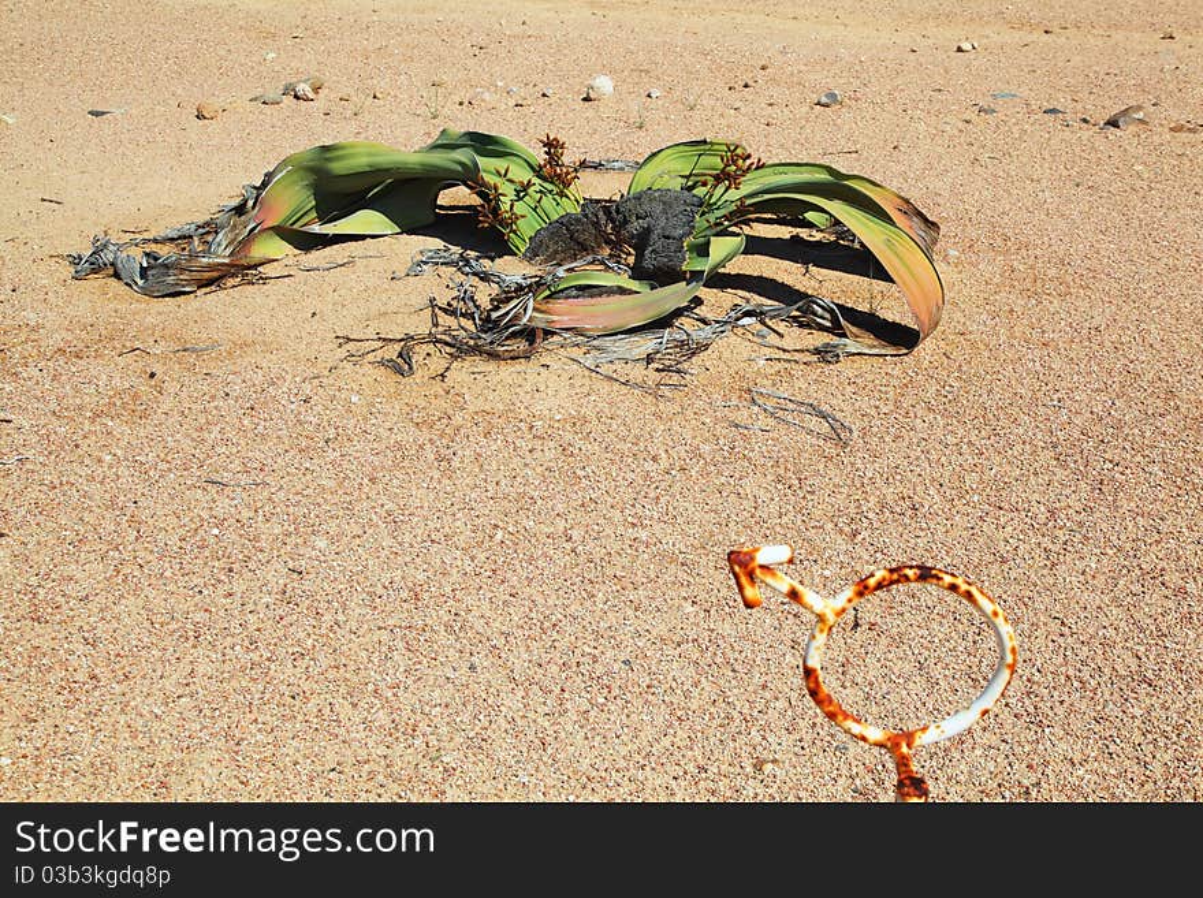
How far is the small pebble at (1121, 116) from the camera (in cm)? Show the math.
Endpoints: (1102, 125), (1146, 110)
True size ≈ 21.8 cm
Size in the image = √((1146 − 1102)² + (125 − 110)²) = 46 px
Focal length ≈ 1200 px
Distance from the camera = focal length × true size ÷ size in the image = 1200 × 21.8 ÷ 46 = 568.7 cm
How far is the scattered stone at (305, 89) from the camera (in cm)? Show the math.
Endpoints: (282, 89), (322, 89)
True size ≈ 21.1 cm
Size in the image = 322 − 282 = 40 px
Distance from the camera = focal length × true size ÷ size in the image = 1200 × 21.1 ÷ 40 = 633.0 cm
